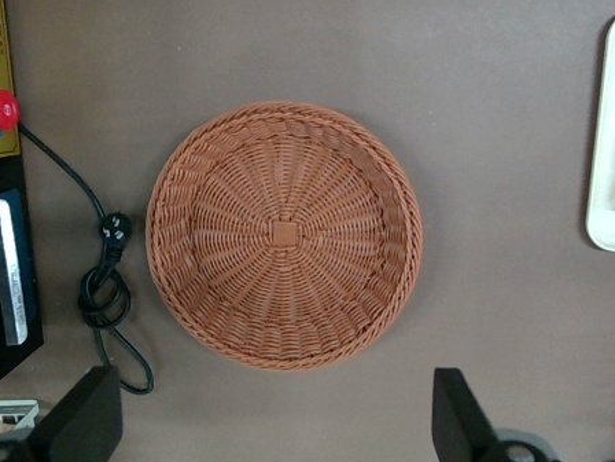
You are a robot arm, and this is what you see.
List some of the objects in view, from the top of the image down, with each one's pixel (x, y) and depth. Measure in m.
- round wicker basket: [282, 235], 0.602 m
- black power cord: [105, 301], 0.636 m

